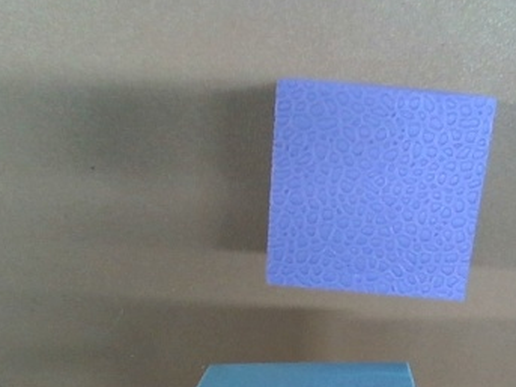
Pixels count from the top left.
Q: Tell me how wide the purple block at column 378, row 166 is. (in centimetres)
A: 5.9
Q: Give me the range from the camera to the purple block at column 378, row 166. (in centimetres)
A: 16.4
